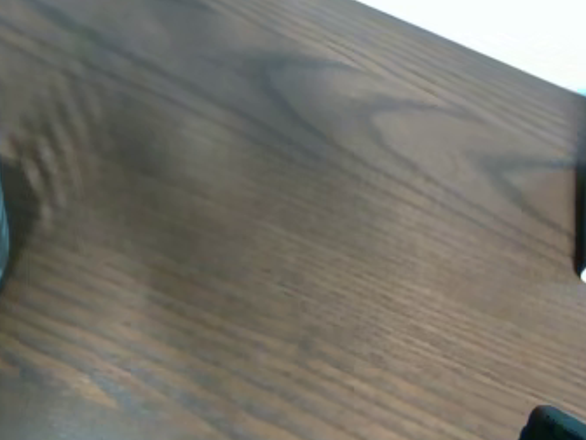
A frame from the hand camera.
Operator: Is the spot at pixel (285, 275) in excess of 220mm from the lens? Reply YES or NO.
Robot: YES
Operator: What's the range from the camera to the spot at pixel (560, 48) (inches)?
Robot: Looks like 18.5in.
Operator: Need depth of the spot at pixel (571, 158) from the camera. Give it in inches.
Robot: 18.8in or so.
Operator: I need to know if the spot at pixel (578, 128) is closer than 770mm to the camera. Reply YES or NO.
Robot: YES
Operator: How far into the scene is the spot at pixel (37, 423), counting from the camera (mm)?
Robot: Depth: 303mm.
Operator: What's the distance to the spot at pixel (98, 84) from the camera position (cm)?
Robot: Roughly 38.7cm.
